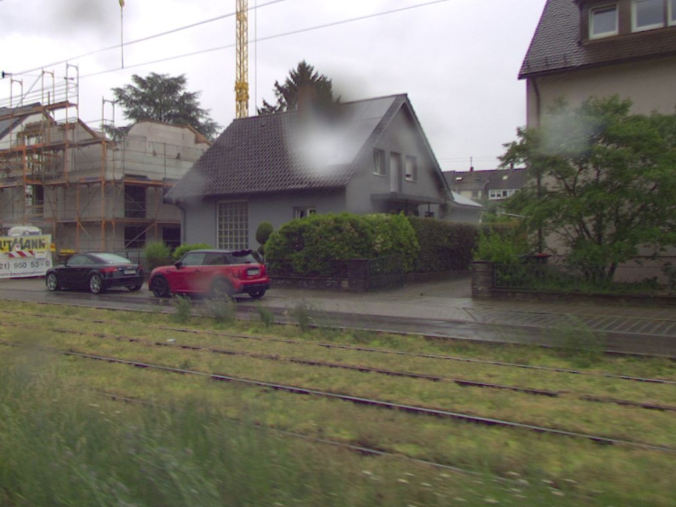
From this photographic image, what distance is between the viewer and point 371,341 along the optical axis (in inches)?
431

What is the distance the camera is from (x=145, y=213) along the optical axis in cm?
4420

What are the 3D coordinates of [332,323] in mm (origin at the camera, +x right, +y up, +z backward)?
(-139, -1103, -11457)

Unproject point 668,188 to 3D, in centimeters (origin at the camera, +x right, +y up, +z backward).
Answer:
(934, 188, -2210)

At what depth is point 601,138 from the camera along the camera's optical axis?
64.5ft

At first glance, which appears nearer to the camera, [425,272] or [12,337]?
[12,337]

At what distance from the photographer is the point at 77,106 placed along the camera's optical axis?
114 ft

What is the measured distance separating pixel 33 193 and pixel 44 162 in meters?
5.63

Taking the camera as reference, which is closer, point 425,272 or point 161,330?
point 161,330

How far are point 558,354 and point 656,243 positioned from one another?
990 centimetres

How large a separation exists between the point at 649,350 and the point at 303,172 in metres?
20.6

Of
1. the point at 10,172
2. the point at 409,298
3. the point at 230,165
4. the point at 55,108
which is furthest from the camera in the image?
the point at 10,172

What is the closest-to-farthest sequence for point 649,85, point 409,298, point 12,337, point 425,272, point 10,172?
point 12,337 → point 409,298 → point 649,85 → point 425,272 → point 10,172

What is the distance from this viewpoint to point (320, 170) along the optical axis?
28494 millimetres

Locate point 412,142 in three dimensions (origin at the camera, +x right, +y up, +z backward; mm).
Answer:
(3296, 4972, -32769)

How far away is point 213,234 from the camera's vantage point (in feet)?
102

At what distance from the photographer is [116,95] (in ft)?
236

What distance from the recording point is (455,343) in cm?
1046

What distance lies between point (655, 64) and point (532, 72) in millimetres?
3323

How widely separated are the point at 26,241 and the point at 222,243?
866cm

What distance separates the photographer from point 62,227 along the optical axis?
37.3 m

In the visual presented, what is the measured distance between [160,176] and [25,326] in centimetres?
2730

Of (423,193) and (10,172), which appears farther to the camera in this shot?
(10,172)
